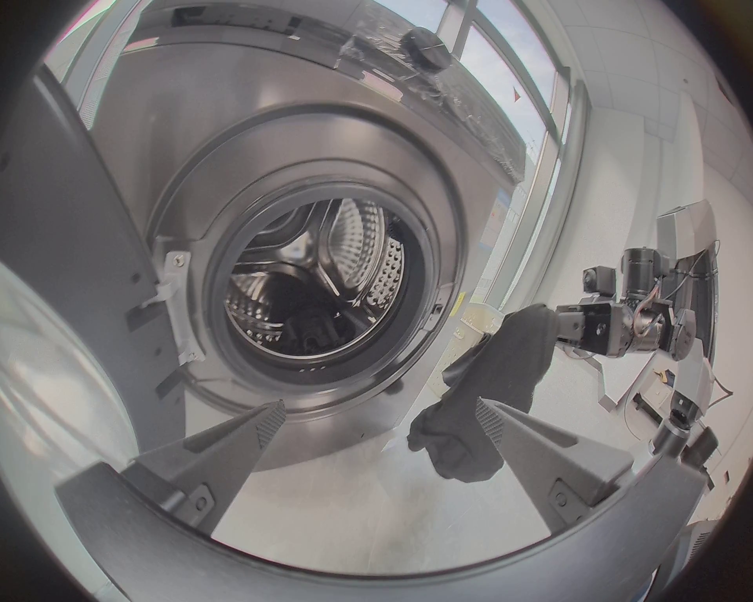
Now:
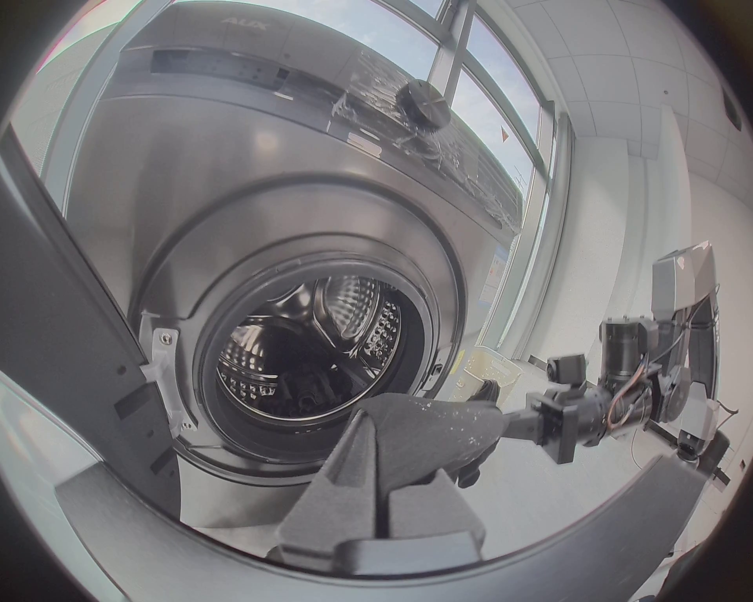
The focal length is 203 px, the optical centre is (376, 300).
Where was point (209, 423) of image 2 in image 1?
[217, 351]
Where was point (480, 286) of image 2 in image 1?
[482, 228]
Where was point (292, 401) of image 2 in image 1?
[297, 341]
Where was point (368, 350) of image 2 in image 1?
[371, 299]
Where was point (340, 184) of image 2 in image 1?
[347, 114]
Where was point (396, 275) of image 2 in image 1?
[399, 203]
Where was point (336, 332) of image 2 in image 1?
[340, 281]
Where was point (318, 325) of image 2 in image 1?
[323, 273]
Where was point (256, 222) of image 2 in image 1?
[268, 146]
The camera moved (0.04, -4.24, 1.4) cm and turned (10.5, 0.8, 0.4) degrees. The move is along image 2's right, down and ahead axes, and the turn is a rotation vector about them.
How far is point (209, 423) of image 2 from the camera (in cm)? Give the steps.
Match in image 1: (217, 351)
Lens distortion: too large to triangulate
Estimated depth ≈ 16.3 cm
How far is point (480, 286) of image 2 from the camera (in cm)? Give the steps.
Match in image 1: (482, 228)
Lens distortion: too large to triangulate
Estimated depth ≈ 31.8 cm
